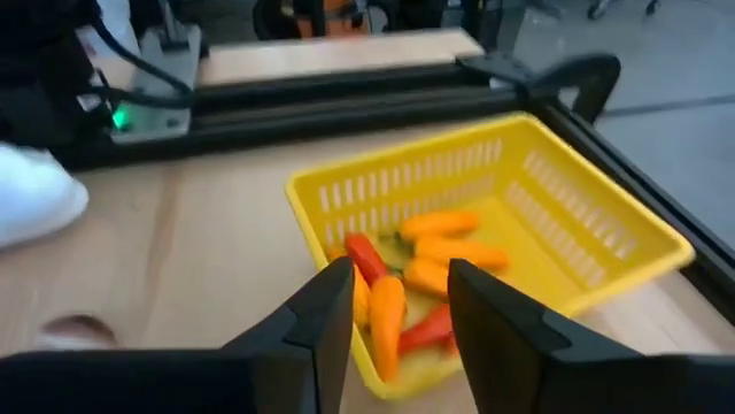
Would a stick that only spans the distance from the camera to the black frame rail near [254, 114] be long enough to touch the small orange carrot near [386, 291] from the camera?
yes

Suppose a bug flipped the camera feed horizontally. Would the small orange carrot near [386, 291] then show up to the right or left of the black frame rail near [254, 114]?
left

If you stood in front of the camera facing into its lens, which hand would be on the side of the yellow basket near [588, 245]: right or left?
left

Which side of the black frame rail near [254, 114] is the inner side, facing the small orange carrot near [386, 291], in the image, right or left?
right

